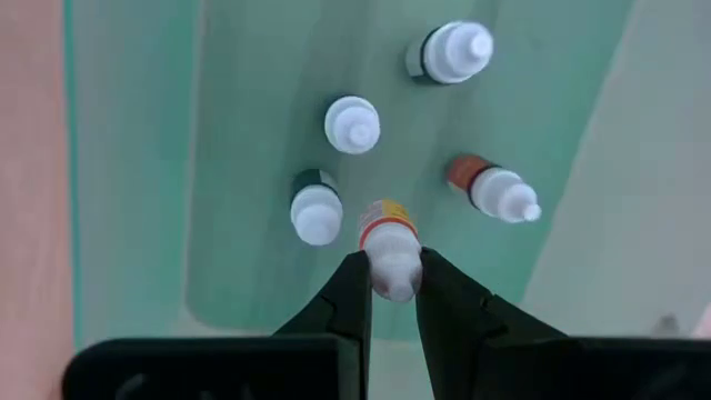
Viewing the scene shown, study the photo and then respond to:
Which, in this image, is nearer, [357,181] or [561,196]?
[357,181]

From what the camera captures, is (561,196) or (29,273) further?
(561,196)

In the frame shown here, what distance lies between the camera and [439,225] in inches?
6.74

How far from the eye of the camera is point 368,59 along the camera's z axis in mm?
140

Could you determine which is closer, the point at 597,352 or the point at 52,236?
the point at 597,352

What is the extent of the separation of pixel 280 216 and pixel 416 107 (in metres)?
0.07

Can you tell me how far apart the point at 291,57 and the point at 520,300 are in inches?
6.71

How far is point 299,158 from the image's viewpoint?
0.484 ft

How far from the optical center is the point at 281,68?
5.32 inches

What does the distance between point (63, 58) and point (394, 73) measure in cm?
11.7

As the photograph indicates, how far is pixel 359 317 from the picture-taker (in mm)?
64

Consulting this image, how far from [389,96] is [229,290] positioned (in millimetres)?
110

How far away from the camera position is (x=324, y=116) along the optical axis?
144 mm

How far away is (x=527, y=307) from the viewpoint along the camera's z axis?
0.20m

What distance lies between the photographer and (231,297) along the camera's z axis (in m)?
0.16

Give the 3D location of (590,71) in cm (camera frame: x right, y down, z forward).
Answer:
(10.5, -5.8, 16.0)

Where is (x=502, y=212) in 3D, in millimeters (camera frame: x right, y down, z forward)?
(50, 4, 123)

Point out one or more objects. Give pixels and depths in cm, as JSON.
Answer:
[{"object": "orange-banded food coloring bottle", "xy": [387, 236], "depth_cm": 10.0}]
